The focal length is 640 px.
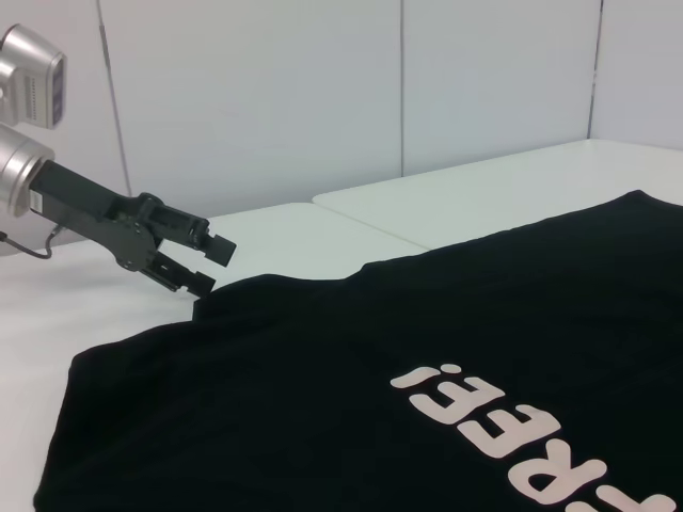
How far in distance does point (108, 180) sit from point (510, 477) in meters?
0.605

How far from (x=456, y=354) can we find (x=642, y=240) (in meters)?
0.302

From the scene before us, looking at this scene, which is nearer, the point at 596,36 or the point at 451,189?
the point at 451,189

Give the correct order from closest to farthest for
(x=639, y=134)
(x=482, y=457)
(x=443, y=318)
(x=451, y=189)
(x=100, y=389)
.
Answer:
(x=482, y=457) → (x=100, y=389) → (x=443, y=318) → (x=451, y=189) → (x=639, y=134)

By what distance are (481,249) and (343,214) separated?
207mm

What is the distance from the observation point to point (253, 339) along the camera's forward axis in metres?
0.465

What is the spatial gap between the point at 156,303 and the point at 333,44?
0.459 metres

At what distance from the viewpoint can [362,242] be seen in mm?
685

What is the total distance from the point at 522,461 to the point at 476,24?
0.771 m

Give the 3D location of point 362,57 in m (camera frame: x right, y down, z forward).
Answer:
(0.019, -0.273, 0.881)

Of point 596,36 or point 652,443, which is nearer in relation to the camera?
point 652,443

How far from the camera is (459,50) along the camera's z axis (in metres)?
0.955

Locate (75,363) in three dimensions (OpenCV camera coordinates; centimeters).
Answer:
(-18.5, 7.2, 44.2)

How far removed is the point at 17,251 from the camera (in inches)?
28.86

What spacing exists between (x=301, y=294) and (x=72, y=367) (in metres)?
0.186

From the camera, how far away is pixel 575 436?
356 millimetres

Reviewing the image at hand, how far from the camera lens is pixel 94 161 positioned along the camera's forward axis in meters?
0.753

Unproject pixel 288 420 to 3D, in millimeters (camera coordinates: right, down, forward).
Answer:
(-35, 95, 378)

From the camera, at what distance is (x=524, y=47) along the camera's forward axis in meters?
1.012

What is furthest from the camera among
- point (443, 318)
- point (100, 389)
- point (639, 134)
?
point (639, 134)

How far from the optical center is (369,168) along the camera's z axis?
0.940m

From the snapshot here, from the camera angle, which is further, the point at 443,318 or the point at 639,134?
the point at 639,134

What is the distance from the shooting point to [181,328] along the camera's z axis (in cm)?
47.1
